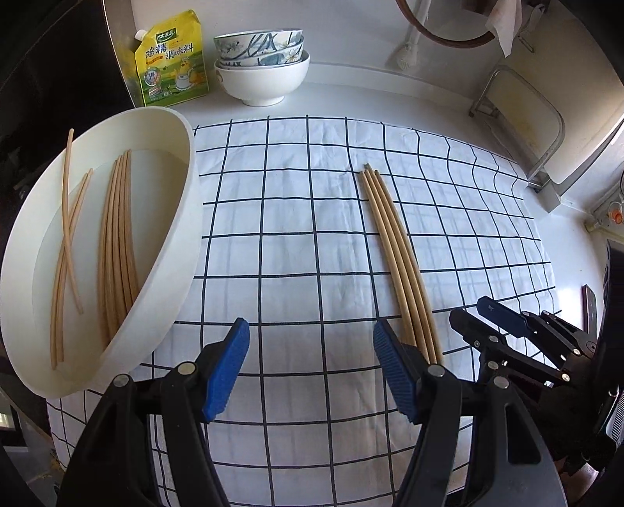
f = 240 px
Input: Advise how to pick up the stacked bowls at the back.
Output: Lift gently from the bottom bowl, keeping them level
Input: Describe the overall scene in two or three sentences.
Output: Black robotic grippers with blue pads reach over a cloth-covered counter where some thin wooden sticks that look like chopsticks are lying. A white oval basin holding more of the sticks is on the left. Stacked bowls and a yellow pouch stand at the back, and a metal rack is at the upper right.
Input: How distant is the checked cloth at (293, 241) from the point at (319, 332)?
Output: 8 centimetres
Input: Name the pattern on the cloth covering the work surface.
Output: Black grid lines on white
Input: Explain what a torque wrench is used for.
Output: It tightens a bolt or nut to a specific torque.
